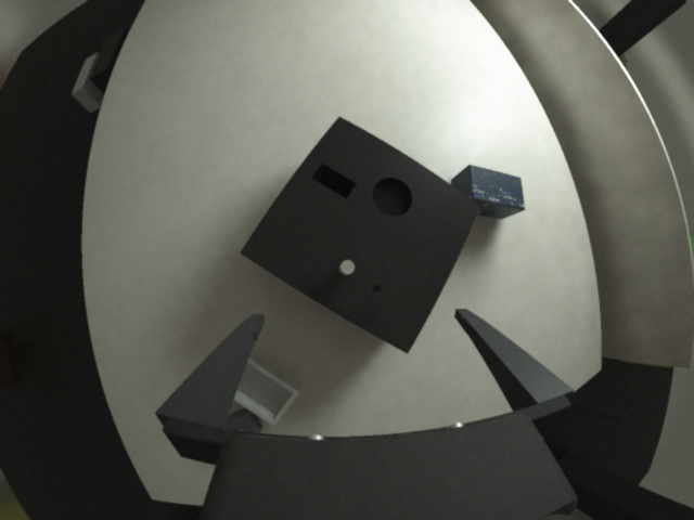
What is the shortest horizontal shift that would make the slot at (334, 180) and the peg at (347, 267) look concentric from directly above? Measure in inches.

3.1

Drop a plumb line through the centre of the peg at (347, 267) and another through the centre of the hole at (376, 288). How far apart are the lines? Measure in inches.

1.2

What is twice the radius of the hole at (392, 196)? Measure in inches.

1.5

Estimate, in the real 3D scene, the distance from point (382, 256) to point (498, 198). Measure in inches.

6.7

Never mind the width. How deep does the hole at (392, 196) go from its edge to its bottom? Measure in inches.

0.6

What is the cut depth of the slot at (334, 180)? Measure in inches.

1.4

